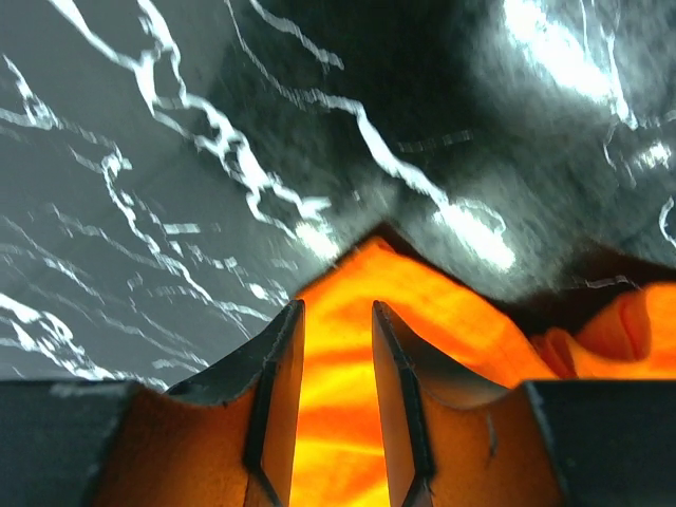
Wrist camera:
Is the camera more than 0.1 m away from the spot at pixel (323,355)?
Yes.
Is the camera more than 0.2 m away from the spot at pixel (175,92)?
No.
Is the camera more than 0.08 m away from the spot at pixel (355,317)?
Yes.
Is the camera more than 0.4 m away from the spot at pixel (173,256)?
No.
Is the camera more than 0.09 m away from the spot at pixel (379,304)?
Yes.
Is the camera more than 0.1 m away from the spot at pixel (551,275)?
Yes.
